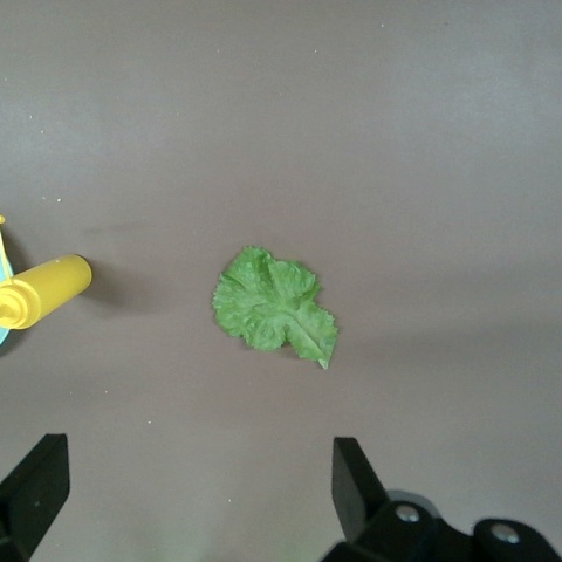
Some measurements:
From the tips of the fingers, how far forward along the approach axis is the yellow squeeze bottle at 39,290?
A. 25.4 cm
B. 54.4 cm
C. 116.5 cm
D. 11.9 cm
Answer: A
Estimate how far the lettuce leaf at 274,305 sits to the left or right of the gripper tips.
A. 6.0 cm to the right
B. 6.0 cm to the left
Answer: A
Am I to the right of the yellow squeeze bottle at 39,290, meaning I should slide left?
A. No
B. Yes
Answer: B
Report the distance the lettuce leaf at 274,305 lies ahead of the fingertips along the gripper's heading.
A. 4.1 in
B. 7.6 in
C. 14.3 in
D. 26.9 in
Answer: C
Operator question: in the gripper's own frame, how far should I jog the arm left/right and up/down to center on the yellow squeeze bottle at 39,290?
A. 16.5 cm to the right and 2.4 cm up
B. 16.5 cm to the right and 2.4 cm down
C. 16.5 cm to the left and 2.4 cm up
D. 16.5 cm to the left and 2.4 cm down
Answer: C
